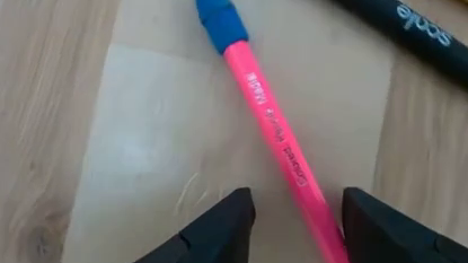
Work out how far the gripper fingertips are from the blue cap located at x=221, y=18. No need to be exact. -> 0.06 m
